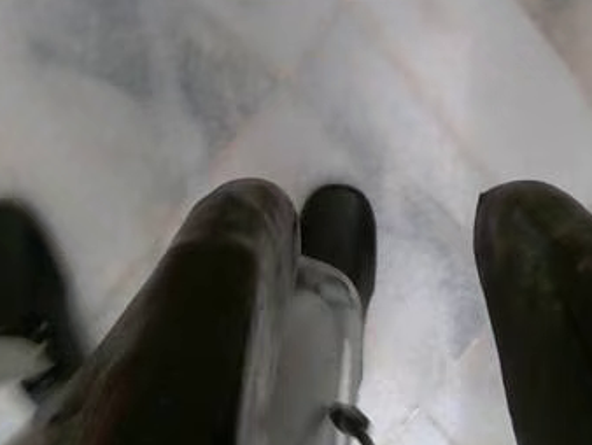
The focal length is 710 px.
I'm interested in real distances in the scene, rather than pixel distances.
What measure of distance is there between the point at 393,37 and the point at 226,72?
15.4cm

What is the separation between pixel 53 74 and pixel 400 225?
13.35 inches

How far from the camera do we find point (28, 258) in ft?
2.068

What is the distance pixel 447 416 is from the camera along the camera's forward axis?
0.654 meters

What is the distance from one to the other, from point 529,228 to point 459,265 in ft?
1.881

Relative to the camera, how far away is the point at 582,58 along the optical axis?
61.9cm

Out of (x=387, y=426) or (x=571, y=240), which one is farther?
(x=387, y=426)

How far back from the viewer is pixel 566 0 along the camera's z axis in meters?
0.614

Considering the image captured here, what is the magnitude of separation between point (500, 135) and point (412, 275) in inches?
5.93

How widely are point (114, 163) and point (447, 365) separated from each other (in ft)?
1.155

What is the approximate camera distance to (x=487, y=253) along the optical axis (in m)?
0.091

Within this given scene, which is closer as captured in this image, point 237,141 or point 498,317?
point 498,317

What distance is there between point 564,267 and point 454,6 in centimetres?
59.5

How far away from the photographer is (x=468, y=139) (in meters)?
0.630

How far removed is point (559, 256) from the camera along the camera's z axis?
73mm

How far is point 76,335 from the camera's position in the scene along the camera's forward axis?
65.8 cm

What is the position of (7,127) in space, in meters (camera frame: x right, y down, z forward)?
(-0.256, -0.086, 0.644)

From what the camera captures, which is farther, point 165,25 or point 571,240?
point 165,25

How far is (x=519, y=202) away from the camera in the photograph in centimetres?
9.0

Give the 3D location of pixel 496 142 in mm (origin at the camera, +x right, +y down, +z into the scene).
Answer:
(183, -72, 630)

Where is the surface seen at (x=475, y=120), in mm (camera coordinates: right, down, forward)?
(164, -93, 629)
